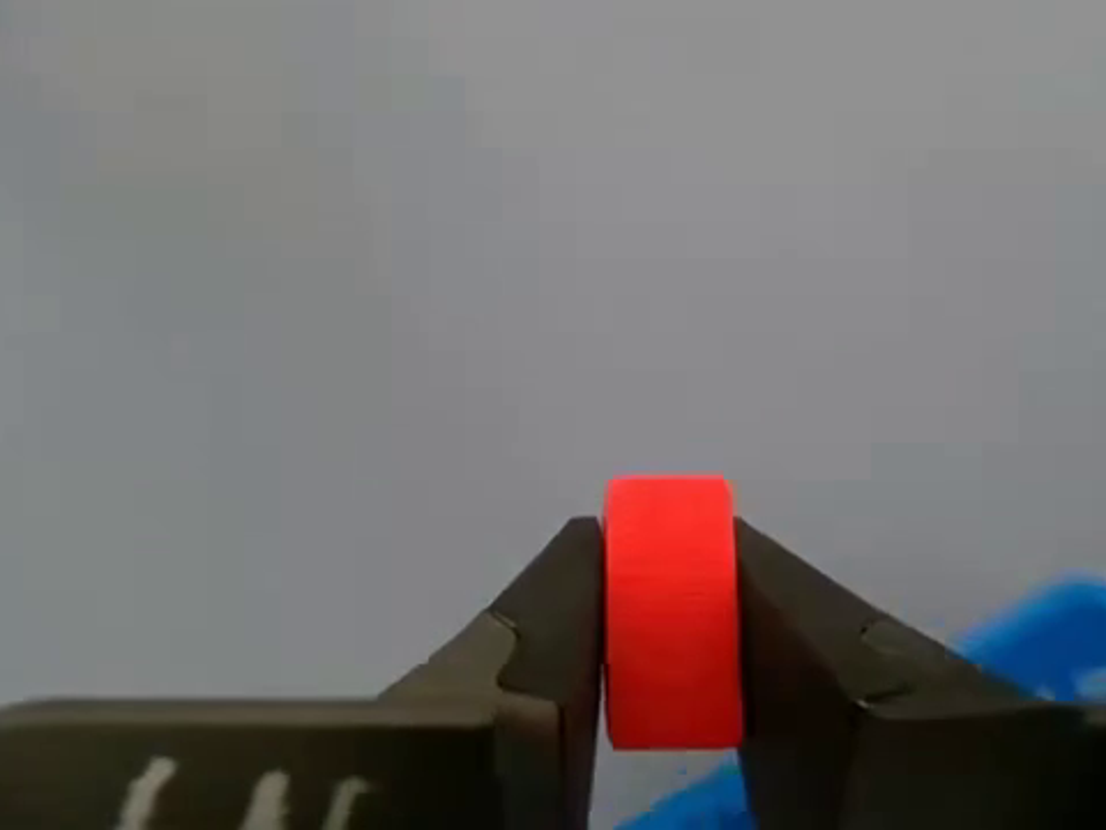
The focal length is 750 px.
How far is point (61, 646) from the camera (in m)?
0.264
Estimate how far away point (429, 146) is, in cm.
32.6
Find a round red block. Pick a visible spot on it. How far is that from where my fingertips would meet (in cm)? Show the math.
Where the fingertips would meet: at (650, 545), depth ≈ 10.9 cm
Round red block: at (667, 609), depth ≈ 9.2 cm
Forward = object depth - fingertip depth = 9.2 - 10.9 = -1.7 cm
Right of the fingertips ≈ 0.0 cm
Down from the fingertips ≈ 0.5 cm
Straight-line distance = sqrt(forward^2 + right^2 + down^2) = sqrt((-1.7)^2 + 0.0^2 + 0.5^2) = 1.8 cm
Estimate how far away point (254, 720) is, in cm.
3.4
